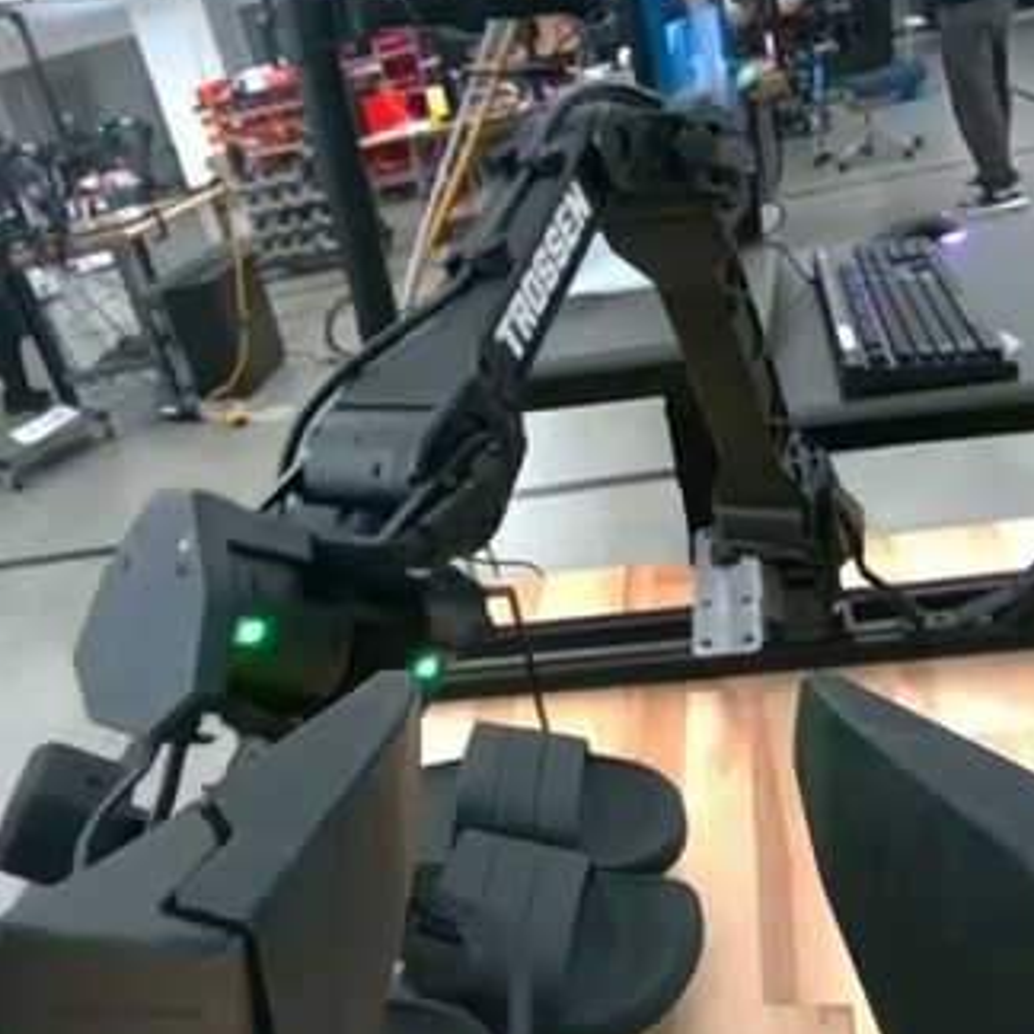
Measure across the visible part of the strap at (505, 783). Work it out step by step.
Physical span ≈ 6.5 cm
Edges: (461, 778), (581, 792)
Apparent span = sqrt((581 - 461)^2 + (792 - 778)^2) = 121 px
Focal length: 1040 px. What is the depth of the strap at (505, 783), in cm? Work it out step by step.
Depth = focal length * physical span / apparent span = 1040 * 6.5 / 121 = 55.9 cm
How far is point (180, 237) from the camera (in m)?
4.89
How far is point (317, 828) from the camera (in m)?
0.07
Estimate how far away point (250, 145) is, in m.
5.01
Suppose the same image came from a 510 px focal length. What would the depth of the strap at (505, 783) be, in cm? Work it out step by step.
Depth = focal length * physical span / apparent span = 510 * 6.5 / 121 = 27.4 cm
